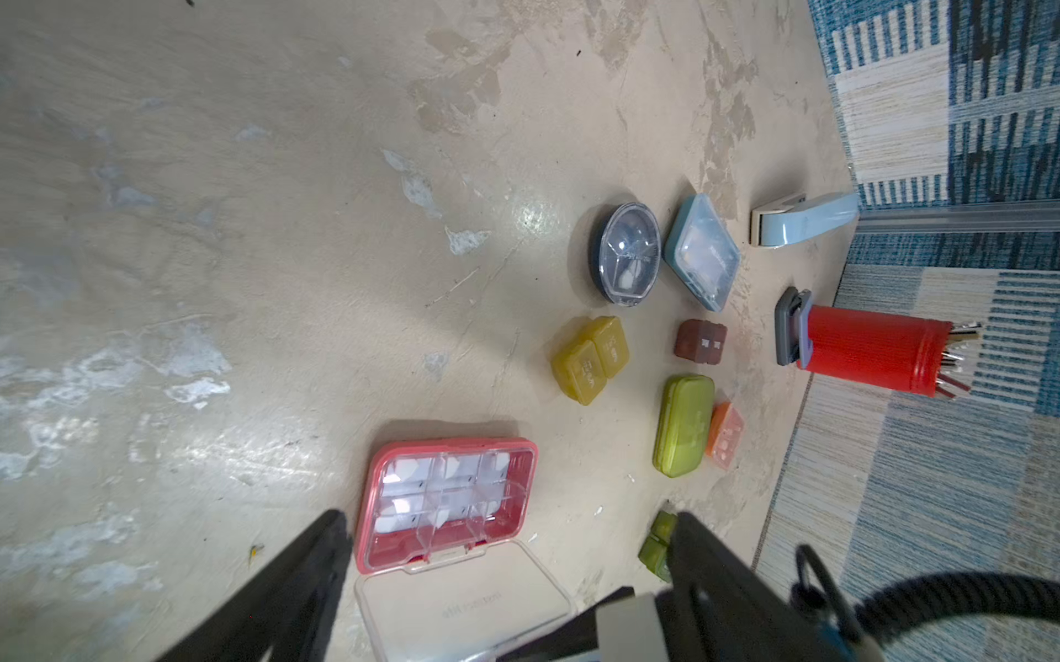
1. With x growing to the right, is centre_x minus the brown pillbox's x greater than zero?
No
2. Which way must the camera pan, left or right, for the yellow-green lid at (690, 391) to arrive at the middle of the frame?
Right
